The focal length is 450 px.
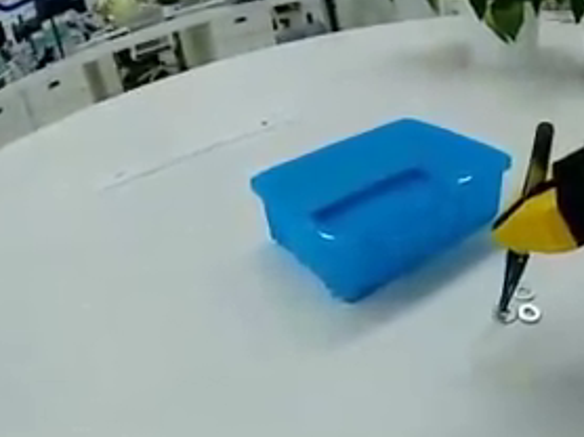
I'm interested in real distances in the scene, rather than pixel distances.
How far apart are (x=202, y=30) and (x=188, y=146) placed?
7.772 feet

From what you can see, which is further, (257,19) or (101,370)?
(257,19)

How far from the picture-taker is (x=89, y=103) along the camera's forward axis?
7.770ft

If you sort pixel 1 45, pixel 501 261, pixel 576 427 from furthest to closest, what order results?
1. pixel 1 45
2. pixel 501 261
3. pixel 576 427

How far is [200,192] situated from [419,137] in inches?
8.85

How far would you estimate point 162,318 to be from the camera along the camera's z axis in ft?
0.99

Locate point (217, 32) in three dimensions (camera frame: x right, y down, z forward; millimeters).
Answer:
(-456, -1154, 2539)

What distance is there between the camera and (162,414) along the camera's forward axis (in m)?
0.23

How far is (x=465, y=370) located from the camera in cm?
22.0

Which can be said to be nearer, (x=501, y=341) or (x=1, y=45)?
(x=501, y=341)

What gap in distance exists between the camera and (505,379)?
20.9 cm

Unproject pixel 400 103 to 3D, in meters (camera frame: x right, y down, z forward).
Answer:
(0.146, -0.158, 0.578)

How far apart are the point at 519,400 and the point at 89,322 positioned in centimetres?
30.1

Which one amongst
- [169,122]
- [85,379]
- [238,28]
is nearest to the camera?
[85,379]

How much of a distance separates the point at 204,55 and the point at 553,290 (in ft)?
9.58

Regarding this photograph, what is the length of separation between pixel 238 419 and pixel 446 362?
0.394 feet

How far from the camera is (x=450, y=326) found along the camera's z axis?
0.815 feet

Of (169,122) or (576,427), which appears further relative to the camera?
(169,122)

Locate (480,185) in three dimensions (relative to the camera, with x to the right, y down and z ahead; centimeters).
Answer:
(13.3, -2.5, 29.5)

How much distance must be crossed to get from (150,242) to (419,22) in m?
1.08

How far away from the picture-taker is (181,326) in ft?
0.95

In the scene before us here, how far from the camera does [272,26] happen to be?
268.8 centimetres

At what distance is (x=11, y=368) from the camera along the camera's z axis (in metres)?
0.28
